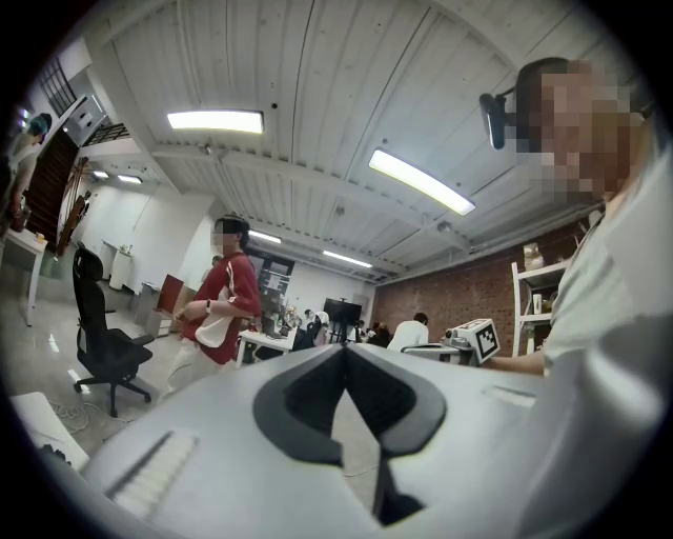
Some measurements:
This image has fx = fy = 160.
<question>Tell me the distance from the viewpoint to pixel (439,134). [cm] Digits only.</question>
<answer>109.0</answer>
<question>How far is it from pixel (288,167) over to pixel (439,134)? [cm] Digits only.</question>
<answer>175.0</answer>
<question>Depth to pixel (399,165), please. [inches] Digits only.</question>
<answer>47.4</answer>
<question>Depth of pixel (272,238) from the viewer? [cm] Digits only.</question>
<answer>324.1</answer>
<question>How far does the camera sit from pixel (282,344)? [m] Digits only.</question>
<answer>1.653</answer>
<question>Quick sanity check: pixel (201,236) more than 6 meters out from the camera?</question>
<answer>no</answer>
